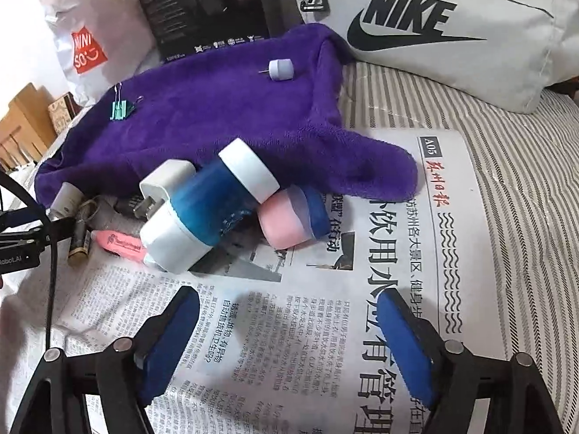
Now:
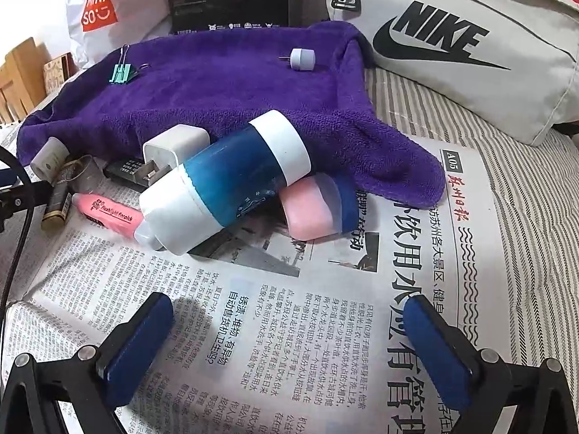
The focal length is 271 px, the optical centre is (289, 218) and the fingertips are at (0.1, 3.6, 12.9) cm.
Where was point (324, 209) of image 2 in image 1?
[295, 220]
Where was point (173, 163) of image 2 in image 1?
[165, 197]
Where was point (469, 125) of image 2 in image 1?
[454, 104]
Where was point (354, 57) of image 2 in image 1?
[322, 61]
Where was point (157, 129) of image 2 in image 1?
[150, 167]
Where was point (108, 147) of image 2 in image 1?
[115, 185]
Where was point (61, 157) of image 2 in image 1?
[76, 200]
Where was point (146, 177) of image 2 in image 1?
[147, 210]
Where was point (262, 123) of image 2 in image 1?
[228, 154]
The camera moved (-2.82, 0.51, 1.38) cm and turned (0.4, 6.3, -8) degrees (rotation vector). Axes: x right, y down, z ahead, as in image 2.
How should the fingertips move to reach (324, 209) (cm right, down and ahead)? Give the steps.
In image 1: (295, 220)
Lens distortion: small
With the camera's turn undone = (295, 220) rotated by (-0.4, -6.3, 8) degrees = (265, 221)
Shift in x = 265 - 324 = -59 px
Pixels from centre = 265 - 289 = -24 px
Depth = (focal length * move right - pixels from centre * move ahead) / shift = (271 * (-2.82) - (-24) * 1.38) / (-59) = (-764.22 - (-33.12)) / (-59) = -731.1 / (-59) = 12.4 cm
Right of the camera = (x - centre x) * depth / focal length = (324 - 289) * 12.4 / 271 = 1.6 cm
Down from the camera = (y - centre y) * depth / focal length = (209 - 218) * 12.4 / 271 = -0.4 cm
Offset = (right, down, depth) - fingertips = (1.6, -0.4, 12.4) - (0.1, 3.6, 12.9) = (1.5, -4.0, -0.5) cm
Is that point where the fingertips would close? no
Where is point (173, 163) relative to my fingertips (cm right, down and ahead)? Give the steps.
In image 1: (165, 197)
Lens distortion: small
With the camera's turn undone = (165, 197) rotated by (-0.4, -6.3, 8) degrees = (131, 178)
Shift in x = 131 - 173 = -42 px
Pixels from centre = 131 - 289 = -158 px
Depth = (focal length * move right - pixels from centre * move ahead) / shift = (271 * (-2.82) - (-158) * 1.38) / (-42) = (-764.22 - (-218.04)) / (-42) = -546.18 / (-42) = 13.0 cm
Right of the camera ≈ -6.0 cm
Down from the camera ≈ -2.9 cm
Offset = (right, down, depth) - fingertips = (-6.0, -2.9, 13.0) - (0.1, 3.6, 12.9) = (-6.1, -6.5, 0.1) cm
Is that point where the fingertips would close? no
